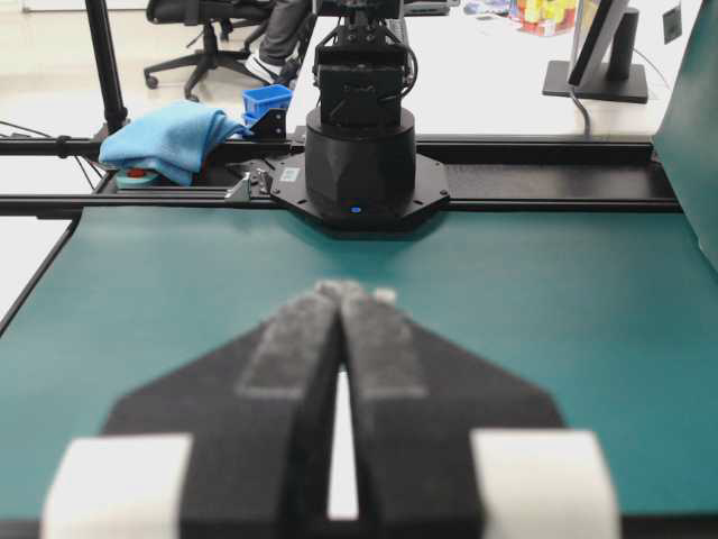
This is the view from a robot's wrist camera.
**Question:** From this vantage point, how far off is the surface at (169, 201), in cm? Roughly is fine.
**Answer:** 66 cm

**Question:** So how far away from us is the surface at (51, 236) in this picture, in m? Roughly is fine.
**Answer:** 0.68 m

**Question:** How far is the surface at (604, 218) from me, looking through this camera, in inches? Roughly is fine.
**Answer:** 26 in

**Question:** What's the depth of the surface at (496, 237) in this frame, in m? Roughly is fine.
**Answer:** 0.63 m

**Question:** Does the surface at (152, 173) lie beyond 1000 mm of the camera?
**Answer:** no

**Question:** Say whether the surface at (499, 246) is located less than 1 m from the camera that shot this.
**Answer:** yes

